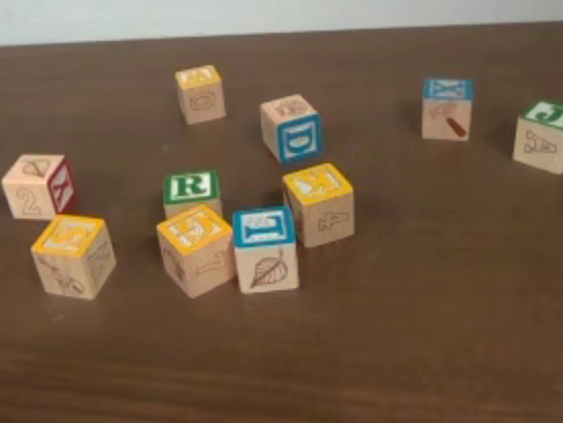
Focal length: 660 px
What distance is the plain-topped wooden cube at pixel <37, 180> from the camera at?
Roughly 40.1 cm from the viewpoint.

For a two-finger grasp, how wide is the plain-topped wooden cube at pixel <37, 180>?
Close to 4.3 cm.

